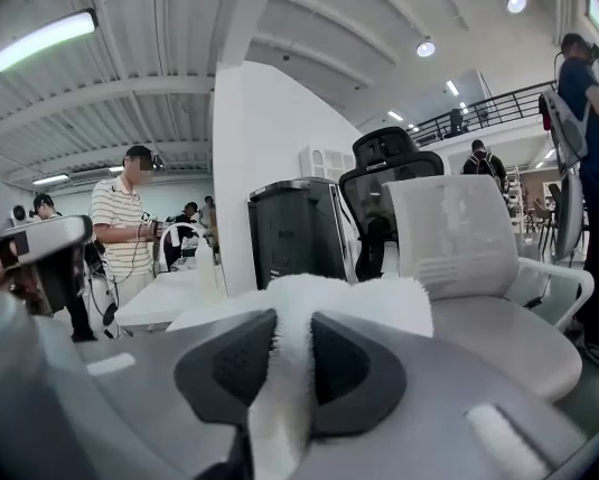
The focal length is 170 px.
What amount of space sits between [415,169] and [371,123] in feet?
23.181

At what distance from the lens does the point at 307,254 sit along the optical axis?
104.0 centimetres

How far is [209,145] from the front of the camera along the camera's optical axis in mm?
2866

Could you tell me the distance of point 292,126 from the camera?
7.956ft

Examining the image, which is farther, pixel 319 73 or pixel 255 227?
pixel 319 73

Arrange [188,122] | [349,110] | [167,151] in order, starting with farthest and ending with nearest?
[349,110]
[167,151]
[188,122]

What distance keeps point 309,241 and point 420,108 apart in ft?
22.328

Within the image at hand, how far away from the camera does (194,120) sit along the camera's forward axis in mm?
2081

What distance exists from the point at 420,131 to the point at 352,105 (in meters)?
2.901

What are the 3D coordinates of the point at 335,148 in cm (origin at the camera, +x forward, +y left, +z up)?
(289.7, -69.7, 171.8)

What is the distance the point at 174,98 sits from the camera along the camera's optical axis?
1468 millimetres

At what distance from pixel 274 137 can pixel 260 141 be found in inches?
10.98

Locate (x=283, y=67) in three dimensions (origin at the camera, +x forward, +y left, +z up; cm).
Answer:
(378.9, 43.1, 542.0)

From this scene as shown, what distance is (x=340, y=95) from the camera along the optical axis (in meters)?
5.324

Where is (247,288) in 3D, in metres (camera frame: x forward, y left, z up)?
(1.342, 0.421, -0.408)

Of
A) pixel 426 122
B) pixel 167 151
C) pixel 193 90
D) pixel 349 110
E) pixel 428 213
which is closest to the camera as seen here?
pixel 428 213

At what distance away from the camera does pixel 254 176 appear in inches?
83.40

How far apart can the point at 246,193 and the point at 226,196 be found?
16.7 centimetres

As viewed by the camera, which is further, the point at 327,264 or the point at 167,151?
the point at 167,151

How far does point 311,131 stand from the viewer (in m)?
2.620

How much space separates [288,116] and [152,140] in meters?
2.556

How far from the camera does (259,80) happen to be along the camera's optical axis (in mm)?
2028

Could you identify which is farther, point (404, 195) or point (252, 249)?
point (252, 249)
